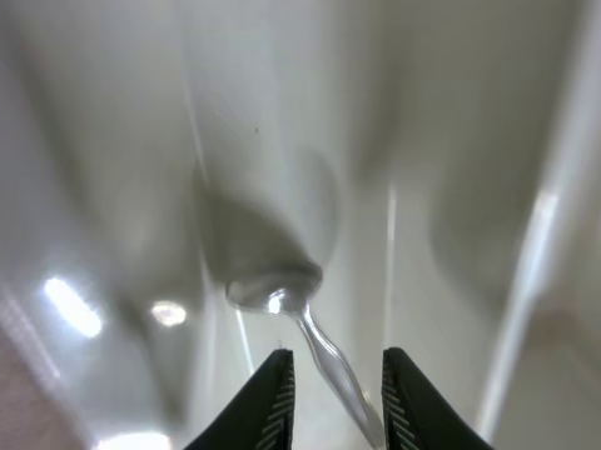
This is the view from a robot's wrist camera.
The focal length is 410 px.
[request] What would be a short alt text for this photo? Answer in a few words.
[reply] Spoon near black ridged gripper fingers
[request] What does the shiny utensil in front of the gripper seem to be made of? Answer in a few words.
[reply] Shiny, silvery metal
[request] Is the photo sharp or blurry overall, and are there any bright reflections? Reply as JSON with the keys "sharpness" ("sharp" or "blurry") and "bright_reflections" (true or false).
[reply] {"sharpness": "blurry", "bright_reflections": true}
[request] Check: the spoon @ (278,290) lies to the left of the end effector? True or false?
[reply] True
